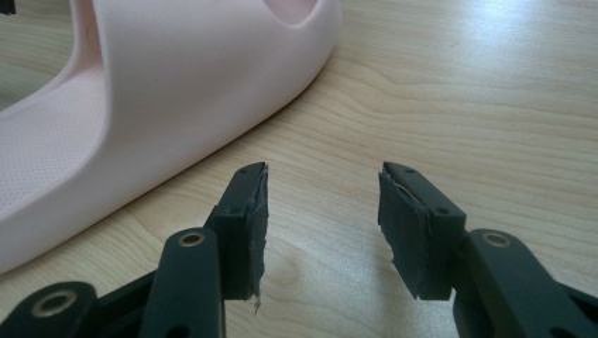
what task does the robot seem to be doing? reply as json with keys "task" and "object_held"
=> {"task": "possibly getting ready to pick up the slipper", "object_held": null}
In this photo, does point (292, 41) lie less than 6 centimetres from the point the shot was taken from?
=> no
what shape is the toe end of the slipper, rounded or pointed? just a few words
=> rounded
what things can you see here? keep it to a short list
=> a pale pink slipper, gripper jaws, a wood-grain surface
